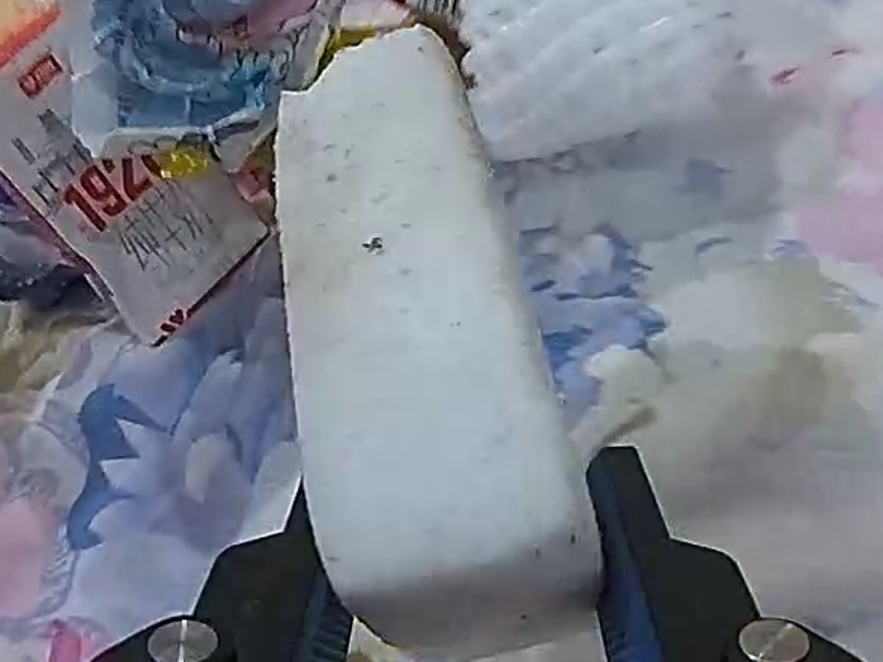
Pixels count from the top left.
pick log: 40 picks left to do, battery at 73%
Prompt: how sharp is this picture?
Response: a bit soft and blurry

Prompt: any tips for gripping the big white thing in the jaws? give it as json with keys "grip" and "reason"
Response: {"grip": "light, even squeeze on both sides", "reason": "it looks like it could dent or crumble if pressed hard"}

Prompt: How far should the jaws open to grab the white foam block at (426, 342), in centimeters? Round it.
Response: 3

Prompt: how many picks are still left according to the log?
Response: there are 40 picks left to do.

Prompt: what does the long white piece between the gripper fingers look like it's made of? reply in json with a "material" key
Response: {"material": "foam"}

